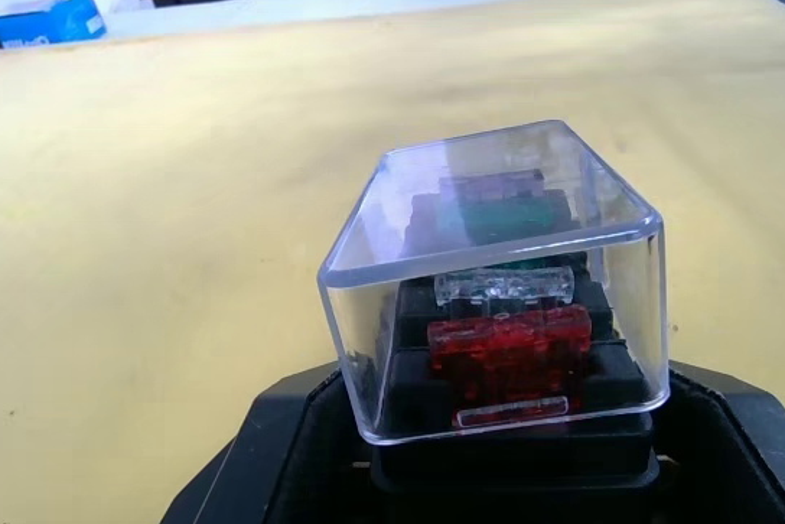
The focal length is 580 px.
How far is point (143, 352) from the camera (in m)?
0.134
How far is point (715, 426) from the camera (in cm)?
7.2
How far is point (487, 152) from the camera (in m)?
0.112
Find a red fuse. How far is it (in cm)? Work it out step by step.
Location: (514, 365)
Opposite edges: (435, 376), (584, 358)
Size in pixels = √((584 − 435)² + (376 − 358)²) = 150 px
Real size ≈ 1.9 cm
Distance from the camera = focal length × real size ÷ size in pixels = 580 × 1.9 ÷ 150 = 7.3 cm
